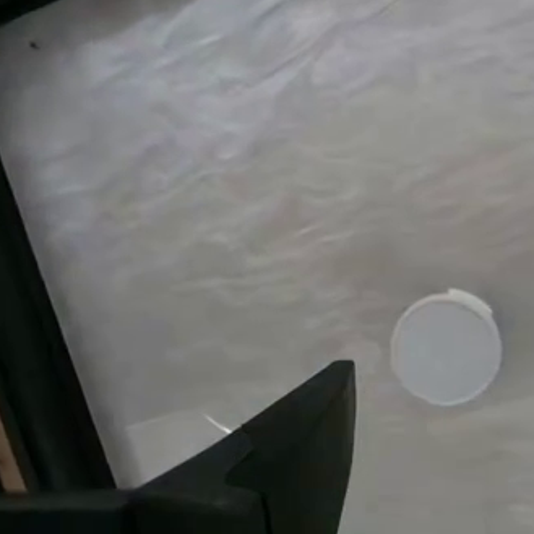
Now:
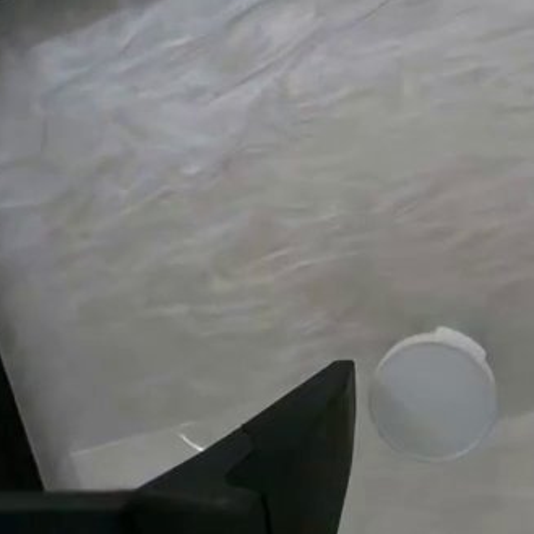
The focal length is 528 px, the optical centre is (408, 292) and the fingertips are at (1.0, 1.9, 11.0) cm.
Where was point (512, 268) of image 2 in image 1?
[521, 240]
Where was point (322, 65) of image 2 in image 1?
[342, 57]
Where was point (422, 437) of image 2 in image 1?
[434, 386]
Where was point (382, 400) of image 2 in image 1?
[399, 357]
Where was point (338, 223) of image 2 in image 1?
[360, 201]
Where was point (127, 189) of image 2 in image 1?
[169, 173]
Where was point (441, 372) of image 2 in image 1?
[453, 329]
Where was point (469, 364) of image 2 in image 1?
[477, 321]
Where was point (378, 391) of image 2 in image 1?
[397, 350]
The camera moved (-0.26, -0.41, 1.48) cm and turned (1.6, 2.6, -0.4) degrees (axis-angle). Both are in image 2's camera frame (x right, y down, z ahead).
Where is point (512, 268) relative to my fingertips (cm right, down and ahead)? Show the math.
Match in image 1: (521, 240)
Lens distortion: small
Corrected for the turn = (521, 240) rotated by (-1.6, -2.6, 0.4) degrees = (496, 256)
Parallax in x = 496 - 512 = -16 px
Pixels from centre = 496 - 408 = 88 px
Depth = (focal length × move right - pixels from centre × move ahead) / parallax = (528 × (-0.26) - 88 × 1.48) / (-16) = (-137.28 - 130.24) / (-16) = -267.52 / (-16) = 16.7 cm
Right of the camera = (x - centre x) × depth / focal length = (512 - 408) × 16.7 / 528 = 3.3 cm
Down from the camera = (y - centre y) × depth / focal length = (268 - 292) × 16.7 / 528 = -0.8 cm
Offset = (right, down, depth) - fingertips = (3.3, -0.8, 16.7) - (1.0, 1.9, 11.0) = (2.3, -2.7, 5.7) cm
Between the fingers? no
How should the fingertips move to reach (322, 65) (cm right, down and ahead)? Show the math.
Match in image 1: (342, 57)
Lens distortion: small
Corrected for the turn = (342, 57) rotated by (-1.6, -2.6, 0.4) degrees = (320, 72)
Parallax in y = 72 - 65 = 7 px, too small to triangulate
Depth ≈ 16.4 cm
Right of the camera = (x - centre x) × depth / focal length = (322 - 408) × 16.4 / 528 = -2.7 cm
Down from the camera = (y - centre y) × depth / focal length = (65 - 292) × 16.4 / 528 = -7.1 cm
Offset = (right, down, depth) - fingertips = (-2.7, -7.1, 16.4) - (1.0, 1.9, 11.0) = (-3.7, -9.0, 5.4) cm
Between the fingers? no
